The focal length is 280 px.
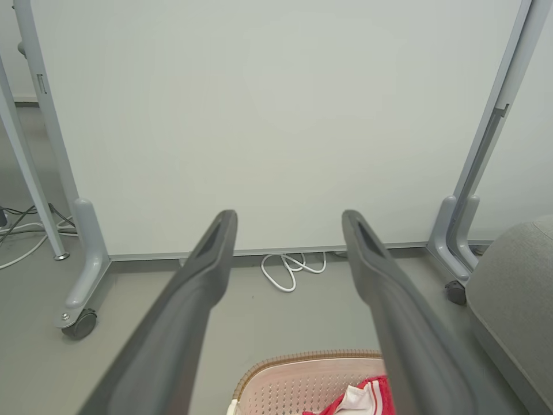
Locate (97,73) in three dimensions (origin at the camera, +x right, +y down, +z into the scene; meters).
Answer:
(-0.339, -0.254, 0.542)

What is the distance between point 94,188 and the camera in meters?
0.662

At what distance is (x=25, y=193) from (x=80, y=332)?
0.842 metres

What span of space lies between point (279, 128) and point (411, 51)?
32.6 cm

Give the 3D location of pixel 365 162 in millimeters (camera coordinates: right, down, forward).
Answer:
(224, -112, 688)

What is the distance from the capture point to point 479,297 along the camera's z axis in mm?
555

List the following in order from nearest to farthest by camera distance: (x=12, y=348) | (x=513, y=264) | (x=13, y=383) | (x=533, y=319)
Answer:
(x=533, y=319) < (x=513, y=264) < (x=13, y=383) < (x=12, y=348)

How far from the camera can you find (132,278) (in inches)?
31.38

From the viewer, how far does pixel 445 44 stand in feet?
1.830

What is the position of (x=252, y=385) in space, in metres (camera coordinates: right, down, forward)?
(-0.035, 0.264, 0.424)

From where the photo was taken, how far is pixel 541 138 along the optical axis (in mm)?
691

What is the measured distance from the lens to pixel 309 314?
2.312ft

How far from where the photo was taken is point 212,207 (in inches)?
28.02

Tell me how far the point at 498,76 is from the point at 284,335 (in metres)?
0.790

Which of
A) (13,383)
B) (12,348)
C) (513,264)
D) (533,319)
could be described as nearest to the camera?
(533,319)

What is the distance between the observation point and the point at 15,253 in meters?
0.872

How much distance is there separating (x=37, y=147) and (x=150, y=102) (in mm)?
998

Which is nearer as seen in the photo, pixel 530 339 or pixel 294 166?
pixel 530 339

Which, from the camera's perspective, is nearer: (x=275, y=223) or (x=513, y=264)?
(x=513, y=264)

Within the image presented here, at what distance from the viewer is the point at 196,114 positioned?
0.596 metres

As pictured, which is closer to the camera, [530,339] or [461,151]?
[530,339]

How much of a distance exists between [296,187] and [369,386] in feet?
1.439

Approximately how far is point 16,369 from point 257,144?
2.189 feet
